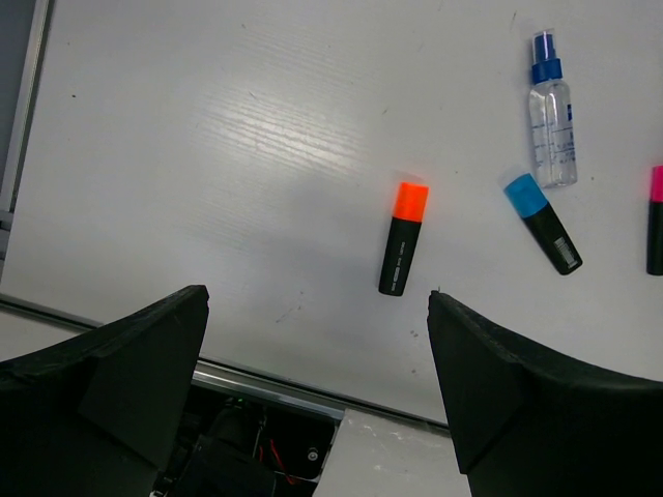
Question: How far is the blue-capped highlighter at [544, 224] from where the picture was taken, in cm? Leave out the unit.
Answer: 37.2

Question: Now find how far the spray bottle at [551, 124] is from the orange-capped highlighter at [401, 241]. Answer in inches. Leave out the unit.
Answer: 6.4

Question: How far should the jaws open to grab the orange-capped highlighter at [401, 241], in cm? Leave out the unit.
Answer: 2.7

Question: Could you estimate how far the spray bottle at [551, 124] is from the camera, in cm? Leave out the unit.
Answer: 34.5

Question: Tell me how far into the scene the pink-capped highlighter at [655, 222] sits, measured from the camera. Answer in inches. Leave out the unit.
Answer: 15.0

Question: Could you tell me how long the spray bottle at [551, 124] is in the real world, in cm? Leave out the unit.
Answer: 13.0

